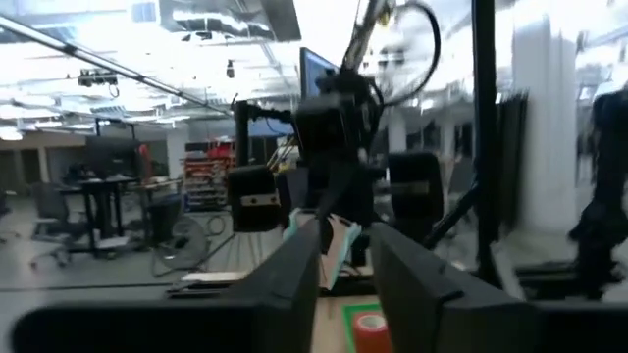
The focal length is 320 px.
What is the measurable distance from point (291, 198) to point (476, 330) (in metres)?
0.214

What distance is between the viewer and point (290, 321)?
5.8 centimetres

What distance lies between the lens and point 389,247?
8.5cm

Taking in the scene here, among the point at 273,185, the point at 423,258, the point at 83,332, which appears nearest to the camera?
the point at 83,332

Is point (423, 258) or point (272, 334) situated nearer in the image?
point (272, 334)

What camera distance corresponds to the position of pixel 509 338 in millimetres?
40

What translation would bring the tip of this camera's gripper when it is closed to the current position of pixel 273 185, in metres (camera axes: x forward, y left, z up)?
(0.156, 0.046, 0.014)

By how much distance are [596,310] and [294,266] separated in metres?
0.053

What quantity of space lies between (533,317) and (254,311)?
0.105 ft

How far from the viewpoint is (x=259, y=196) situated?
0.270 metres

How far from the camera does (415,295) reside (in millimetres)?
69

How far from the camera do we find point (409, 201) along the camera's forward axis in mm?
259

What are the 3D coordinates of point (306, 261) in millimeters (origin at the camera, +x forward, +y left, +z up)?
(77, 2, -20)

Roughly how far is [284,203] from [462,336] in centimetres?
22.2

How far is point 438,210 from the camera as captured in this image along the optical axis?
25.5 centimetres

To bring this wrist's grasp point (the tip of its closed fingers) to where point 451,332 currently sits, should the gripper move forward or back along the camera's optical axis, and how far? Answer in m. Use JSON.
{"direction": "back", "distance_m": 0.055}

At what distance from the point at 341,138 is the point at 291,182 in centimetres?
5.5

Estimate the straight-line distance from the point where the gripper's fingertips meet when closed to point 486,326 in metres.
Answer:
0.066

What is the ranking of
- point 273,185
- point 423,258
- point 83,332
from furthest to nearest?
point 273,185 → point 423,258 → point 83,332

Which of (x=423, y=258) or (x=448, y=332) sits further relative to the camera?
(x=423, y=258)

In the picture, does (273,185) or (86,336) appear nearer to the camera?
(86,336)

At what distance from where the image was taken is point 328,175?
0.268 metres

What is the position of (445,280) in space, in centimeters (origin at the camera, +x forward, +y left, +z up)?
(6.5, -2.7, -2.1)

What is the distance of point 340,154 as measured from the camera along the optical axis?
26.9 cm

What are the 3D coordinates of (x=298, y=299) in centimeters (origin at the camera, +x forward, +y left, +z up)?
(6.5, 0.4, -2.4)
